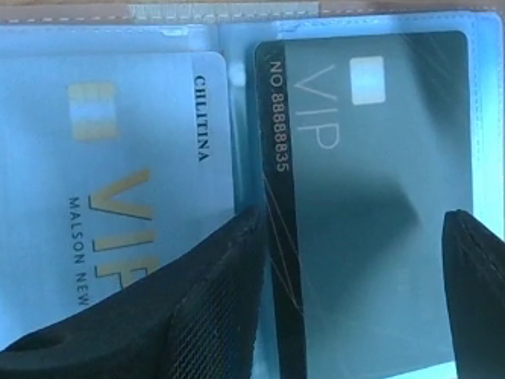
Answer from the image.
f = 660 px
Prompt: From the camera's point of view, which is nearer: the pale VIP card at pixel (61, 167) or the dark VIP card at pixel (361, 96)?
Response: Closer: the pale VIP card

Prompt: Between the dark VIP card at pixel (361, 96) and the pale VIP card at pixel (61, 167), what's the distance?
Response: Best guess: 6.7 centimeters.

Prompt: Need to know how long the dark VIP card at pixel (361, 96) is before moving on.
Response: Roughly 8.5 centimeters.

